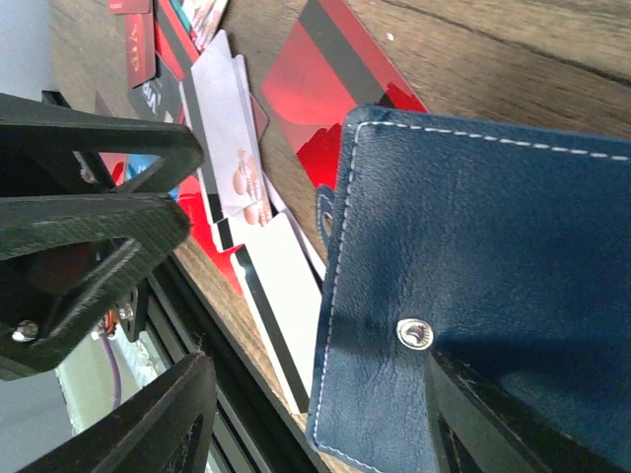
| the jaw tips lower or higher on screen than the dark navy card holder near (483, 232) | lower |
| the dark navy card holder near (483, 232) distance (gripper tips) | 5.1 centimeters |
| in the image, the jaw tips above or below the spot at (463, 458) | above |
